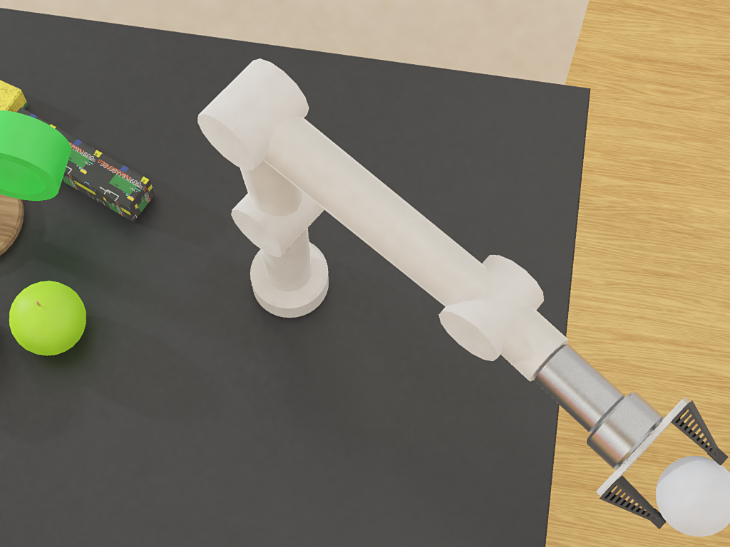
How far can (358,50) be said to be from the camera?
192.8cm

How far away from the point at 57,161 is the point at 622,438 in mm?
633

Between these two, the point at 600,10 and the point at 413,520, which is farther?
the point at 600,10

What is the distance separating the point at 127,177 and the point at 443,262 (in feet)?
1.533

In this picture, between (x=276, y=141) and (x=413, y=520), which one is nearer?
(x=276, y=141)

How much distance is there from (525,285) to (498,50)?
91.4 centimetres

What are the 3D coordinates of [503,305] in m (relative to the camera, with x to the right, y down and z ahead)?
(0.121, 0.028, 1.021)

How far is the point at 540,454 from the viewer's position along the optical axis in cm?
123.4

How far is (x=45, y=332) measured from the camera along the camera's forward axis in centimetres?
122.0

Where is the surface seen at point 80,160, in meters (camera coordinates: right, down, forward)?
(-0.324, -0.129, 1.333)

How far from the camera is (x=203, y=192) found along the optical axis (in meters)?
1.359

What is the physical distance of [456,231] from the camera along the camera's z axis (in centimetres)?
133.9

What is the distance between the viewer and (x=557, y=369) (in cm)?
100.7

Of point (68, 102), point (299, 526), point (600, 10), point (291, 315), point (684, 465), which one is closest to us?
point (684, 465)

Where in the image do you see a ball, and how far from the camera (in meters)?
[695, 496], 0.952 meters

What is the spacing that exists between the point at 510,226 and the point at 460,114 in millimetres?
158

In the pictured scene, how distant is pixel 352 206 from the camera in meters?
1.001

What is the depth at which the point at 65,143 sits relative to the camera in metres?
1.222
